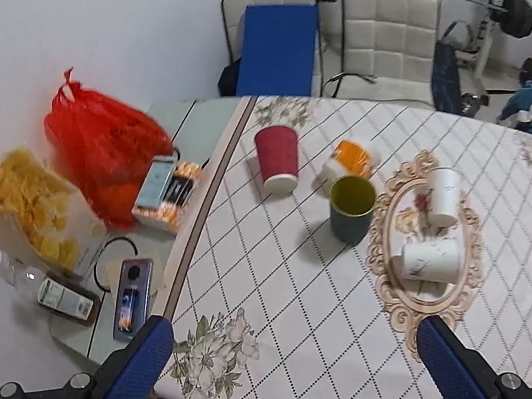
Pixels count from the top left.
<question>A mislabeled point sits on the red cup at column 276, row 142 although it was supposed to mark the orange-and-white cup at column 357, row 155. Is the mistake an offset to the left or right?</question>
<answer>left</answer>
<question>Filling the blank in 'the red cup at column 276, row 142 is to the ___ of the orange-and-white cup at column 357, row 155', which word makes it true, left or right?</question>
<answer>left</answer>
